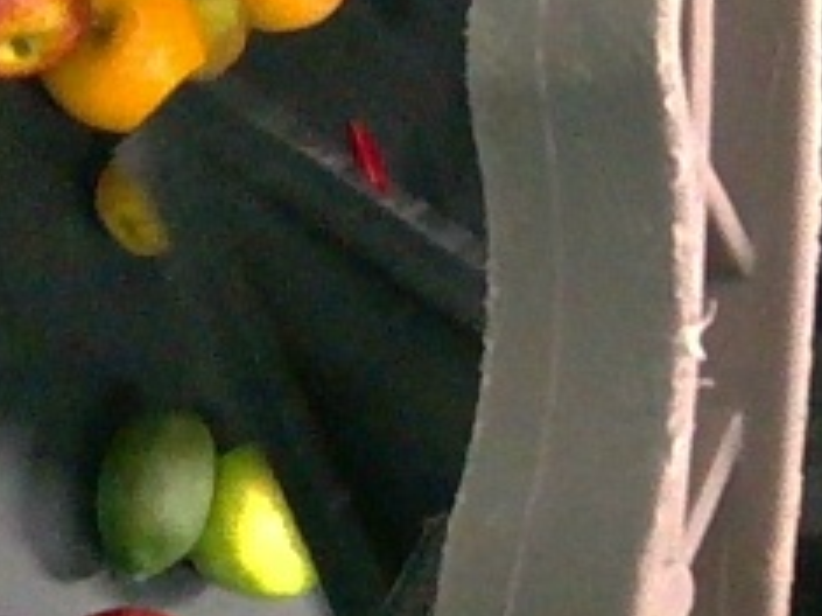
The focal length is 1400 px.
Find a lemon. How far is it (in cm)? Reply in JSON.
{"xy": [250, 554], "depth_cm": 68.5}
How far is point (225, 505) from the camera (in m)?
0.684
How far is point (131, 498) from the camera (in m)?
0.647
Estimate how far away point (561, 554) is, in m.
0.062
